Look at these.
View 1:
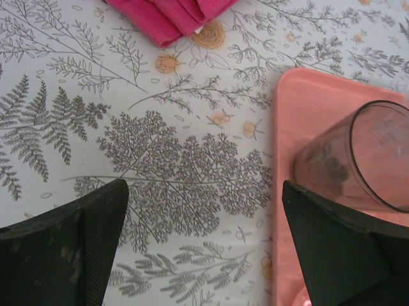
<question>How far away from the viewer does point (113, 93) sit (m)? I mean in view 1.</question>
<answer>Relative to the camera, point (113, 93) sits at a depth of 0.201 m.</answer>
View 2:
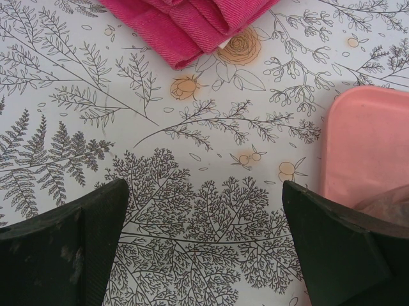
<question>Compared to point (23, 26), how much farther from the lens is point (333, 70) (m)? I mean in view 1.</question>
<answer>The depth offset of point (333, 70) relative to point (23, 26) is 0.077 m.</answer>
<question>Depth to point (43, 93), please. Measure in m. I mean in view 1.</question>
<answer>The range from the camera to point (43, 93) is 0.188 m.</answer>
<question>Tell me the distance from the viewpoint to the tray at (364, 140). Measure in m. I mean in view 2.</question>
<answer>Judging by eye, the tray at (364, 140) is 0.177 m from the camera.</answer>
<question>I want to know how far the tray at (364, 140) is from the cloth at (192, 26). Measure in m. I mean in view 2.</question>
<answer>The real-world distance between the tray at (364, 140) and the cloth at (192, 26) is approximately 0.145 m.</answer>
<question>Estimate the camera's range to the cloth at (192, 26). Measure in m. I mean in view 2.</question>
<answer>The image puts the cloth at (192, 26) at a depth of 0.166 m.</answer>
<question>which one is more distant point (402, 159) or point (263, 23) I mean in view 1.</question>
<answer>Comparing how far point (402, 159) and point (263, 23) are from the camera, the farther is point (263, 23).</answer>
